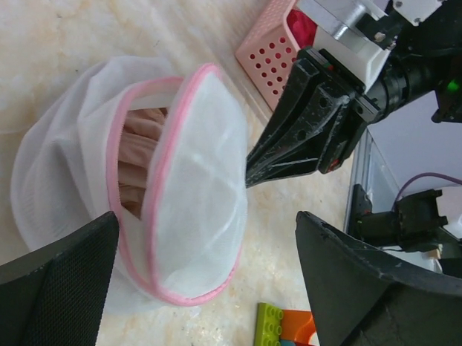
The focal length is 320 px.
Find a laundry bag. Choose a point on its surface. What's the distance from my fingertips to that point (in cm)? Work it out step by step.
Where the fingertips would meet: pixel (207, 220), depth ≈ 14.9 cm
Laundry bag: pixel (133, 148), depth ≈ 20.0 cm
Ahead = object depth - fingertip depth = 20.0 - 14.9 = 5.1 cm
Right of the fingertips ≈ -4.6 cm
Down from the fingertips ≈ -3.8 cm
Distance = √(ahead² + right² + down²) = √(5.1² + (-4.6)² + (-3.8)²) = 7.8 cm
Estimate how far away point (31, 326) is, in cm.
7.5
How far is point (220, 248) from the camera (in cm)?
18.1
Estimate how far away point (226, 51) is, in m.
0.424
